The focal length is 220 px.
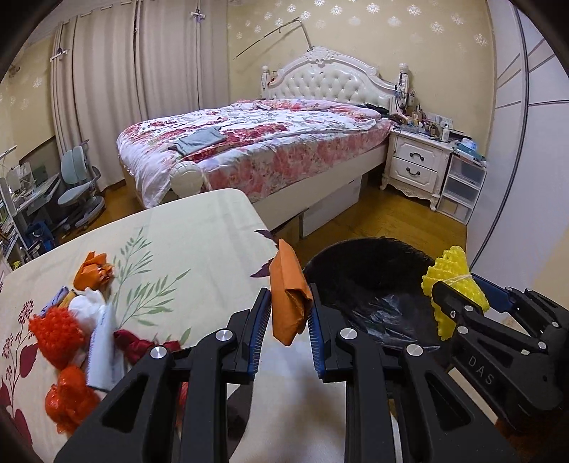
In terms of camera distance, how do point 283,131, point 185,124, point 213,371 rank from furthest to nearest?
point 185,124 → point 283,131 → point 213,371

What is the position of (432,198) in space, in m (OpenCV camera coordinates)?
(1.191, -0.330, 1.458)

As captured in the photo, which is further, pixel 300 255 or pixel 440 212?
pixel 440 212

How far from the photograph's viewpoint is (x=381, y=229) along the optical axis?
1.313 metres

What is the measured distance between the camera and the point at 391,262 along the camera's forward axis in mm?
371

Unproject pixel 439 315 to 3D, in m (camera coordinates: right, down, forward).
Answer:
(0.117, 0.057, 0.129)

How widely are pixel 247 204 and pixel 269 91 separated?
9.262ft

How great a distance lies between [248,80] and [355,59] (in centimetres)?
171.8

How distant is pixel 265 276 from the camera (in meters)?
0.222

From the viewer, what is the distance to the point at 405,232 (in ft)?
4.240

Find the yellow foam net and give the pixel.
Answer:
[452, 285]

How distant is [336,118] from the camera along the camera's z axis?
1.197m

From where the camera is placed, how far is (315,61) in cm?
180.2

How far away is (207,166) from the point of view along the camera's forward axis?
587 millimetres

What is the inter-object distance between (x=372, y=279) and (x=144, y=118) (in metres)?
2.911

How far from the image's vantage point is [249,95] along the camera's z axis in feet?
8.898

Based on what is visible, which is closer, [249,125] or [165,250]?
[165,250]

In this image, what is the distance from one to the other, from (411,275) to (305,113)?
1344mm
